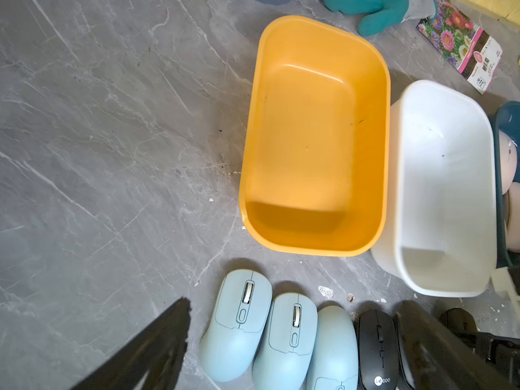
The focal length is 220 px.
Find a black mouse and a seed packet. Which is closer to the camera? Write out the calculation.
Black mouse: at (378, 339), depth ~ 27.0 cm
Seed packet: at (464, 44), depth ~ 40.8 cm
Depths: 27.0 < 40.8
Closer to the camera: black mouse
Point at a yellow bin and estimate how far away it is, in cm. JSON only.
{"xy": [315, 161], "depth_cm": 29.7}
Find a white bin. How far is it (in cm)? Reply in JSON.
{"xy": [434, 247], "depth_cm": 33.1}
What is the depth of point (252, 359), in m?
0.23
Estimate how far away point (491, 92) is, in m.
0.41
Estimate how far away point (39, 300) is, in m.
0.21
